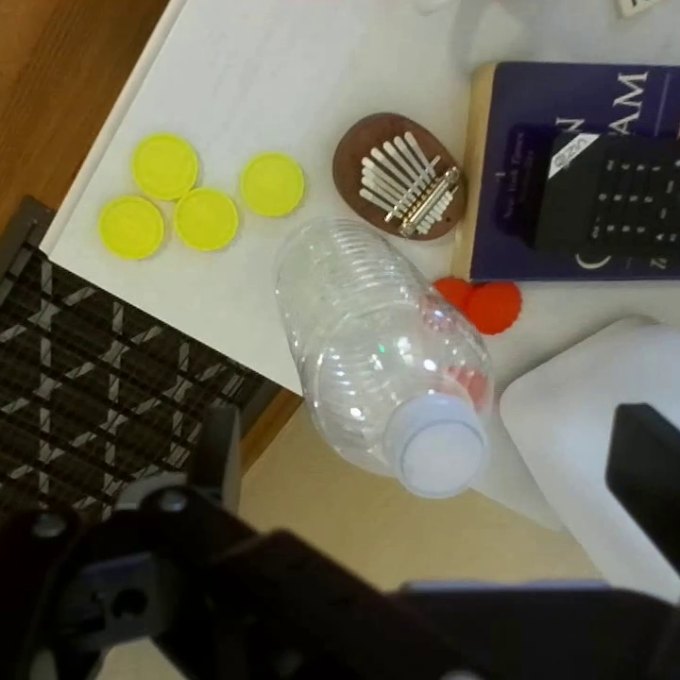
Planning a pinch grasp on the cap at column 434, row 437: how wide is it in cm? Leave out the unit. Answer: 2.6
